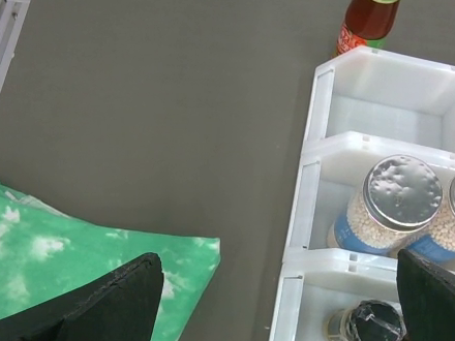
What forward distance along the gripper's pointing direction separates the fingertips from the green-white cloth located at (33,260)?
I'd say 115 mm.

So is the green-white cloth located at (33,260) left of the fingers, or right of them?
Left, I think.

